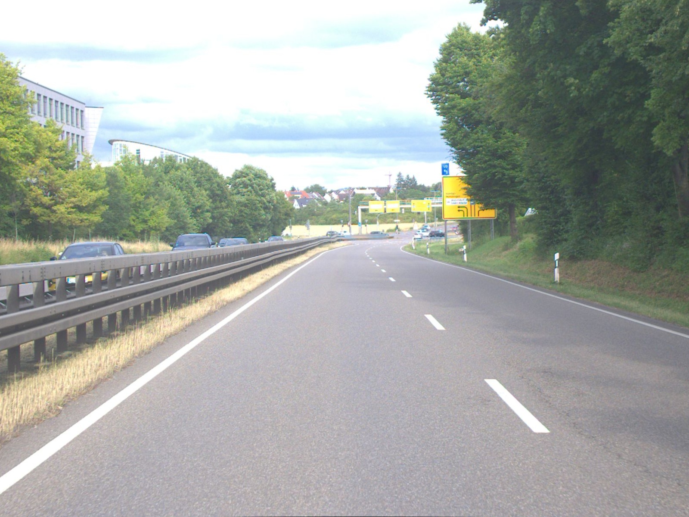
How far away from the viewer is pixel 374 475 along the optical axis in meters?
9.33

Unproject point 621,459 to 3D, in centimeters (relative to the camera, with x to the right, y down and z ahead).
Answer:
(187, 135, 996)

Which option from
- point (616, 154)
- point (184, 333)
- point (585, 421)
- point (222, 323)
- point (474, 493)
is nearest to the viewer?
point (474, 493)

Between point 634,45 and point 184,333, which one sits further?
point 634,45

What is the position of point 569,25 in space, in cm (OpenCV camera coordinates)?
(721, -744, 4738)

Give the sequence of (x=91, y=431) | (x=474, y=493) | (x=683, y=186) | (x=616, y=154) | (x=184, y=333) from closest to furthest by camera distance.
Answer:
1. (x=474, y=493)
2. (x=91, y=431)
3. (x=184, y=333)
4. (x=683, y=186)
5. (x=616, y=154)

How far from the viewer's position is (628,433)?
444 inches

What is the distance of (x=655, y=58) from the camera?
3695 centimetres

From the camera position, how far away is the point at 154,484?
8852mm

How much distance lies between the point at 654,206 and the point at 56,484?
4314cm

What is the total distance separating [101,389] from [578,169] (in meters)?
44.7

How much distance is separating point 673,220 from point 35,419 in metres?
38.8

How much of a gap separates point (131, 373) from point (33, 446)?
18.1ft

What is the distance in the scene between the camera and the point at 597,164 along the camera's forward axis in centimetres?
5765

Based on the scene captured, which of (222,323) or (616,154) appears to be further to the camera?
(616,154)

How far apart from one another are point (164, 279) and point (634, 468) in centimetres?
1718

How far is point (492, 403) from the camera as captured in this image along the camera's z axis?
13316 millimetres

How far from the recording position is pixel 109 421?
1198 cm

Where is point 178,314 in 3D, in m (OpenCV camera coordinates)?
(-2.93, 0.98, 25.96)

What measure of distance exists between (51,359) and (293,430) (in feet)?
20.5

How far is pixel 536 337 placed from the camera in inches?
847

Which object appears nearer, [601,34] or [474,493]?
[474,493]

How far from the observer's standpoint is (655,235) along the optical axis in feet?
165
